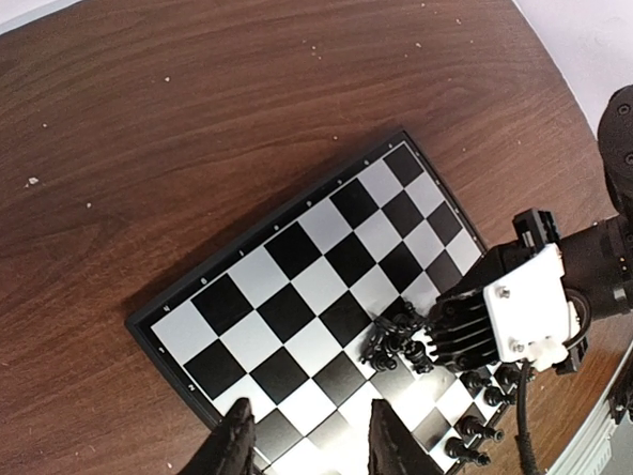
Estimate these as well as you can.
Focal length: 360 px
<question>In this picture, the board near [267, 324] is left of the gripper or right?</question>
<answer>left</answer>
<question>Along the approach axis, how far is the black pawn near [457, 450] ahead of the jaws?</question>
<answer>8.8 centimeters</answer>
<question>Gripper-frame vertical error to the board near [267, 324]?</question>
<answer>7.2 centimeters down</answer>
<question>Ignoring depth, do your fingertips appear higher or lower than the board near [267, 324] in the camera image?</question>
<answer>lower</answer>
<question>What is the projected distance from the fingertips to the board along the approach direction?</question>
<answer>12.8 centimeters</answer>
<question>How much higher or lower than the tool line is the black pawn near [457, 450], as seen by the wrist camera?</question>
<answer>18.9 centimeters down</answer>
